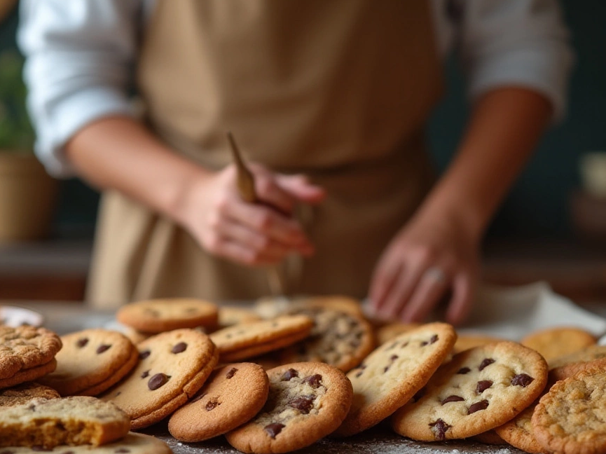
Say the depth of the baked good located at (x=597, y=411). In millimeters, please.
Answer:
About 696 millimeters
What's the biggest dimension of the cookie with chocolate chunk located at (x=473, y=394)? In millimeters, please.
Answer:
About 92 millimeters
